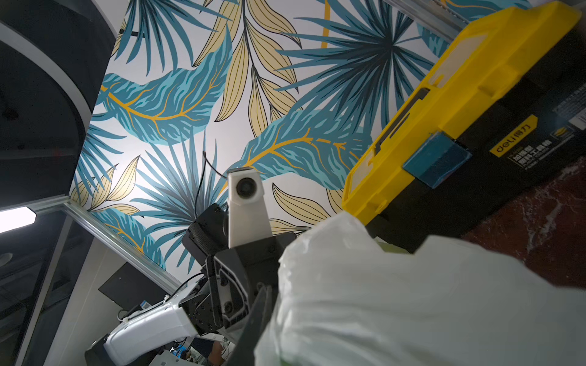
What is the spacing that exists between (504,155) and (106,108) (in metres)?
0.957

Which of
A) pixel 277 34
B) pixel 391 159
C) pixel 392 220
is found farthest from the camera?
pixel 277 34

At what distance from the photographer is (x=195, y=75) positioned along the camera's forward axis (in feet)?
1.924

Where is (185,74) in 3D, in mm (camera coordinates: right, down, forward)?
(-295, -283, 590)

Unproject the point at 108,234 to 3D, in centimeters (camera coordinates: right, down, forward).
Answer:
(-63.6, 17.9, 72.9)

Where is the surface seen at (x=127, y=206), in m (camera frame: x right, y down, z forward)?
(-0.550, 0.084, 0.706)

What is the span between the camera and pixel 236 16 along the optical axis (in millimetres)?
545

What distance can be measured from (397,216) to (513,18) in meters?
0.266

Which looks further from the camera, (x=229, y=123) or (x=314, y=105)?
(x=229, y=123)

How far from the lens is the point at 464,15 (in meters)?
0.445

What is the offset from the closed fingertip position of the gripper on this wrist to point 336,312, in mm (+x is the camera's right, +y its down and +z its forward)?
(18, -4, -17)

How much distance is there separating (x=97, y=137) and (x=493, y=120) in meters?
0.975

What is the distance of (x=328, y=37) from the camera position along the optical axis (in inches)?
20.68

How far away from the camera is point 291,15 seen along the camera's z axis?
0.528 metres

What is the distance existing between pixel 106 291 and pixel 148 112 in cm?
65.7

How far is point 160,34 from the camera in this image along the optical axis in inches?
22.89

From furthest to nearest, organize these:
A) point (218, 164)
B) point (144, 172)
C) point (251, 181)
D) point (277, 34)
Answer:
point (144, 172)
point (218, 164)
point (277, 34)
point (251, 181)

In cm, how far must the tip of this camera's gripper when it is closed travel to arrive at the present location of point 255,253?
12.4

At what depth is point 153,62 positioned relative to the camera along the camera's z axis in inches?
23.53

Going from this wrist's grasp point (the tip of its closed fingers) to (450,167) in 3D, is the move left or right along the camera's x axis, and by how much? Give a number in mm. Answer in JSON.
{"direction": "right", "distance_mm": 232}

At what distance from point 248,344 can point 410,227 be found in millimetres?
372

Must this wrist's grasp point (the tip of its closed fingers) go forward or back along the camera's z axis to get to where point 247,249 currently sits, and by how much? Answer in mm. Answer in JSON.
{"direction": "forward", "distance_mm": 117}

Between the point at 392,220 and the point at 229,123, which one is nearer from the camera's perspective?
the point at 392,220

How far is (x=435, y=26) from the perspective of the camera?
47.9 centimetres

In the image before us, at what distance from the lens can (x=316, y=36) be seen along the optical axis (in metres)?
0.528

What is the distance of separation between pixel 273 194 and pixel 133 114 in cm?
49.1

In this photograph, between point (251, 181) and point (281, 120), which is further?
point (281, 120)
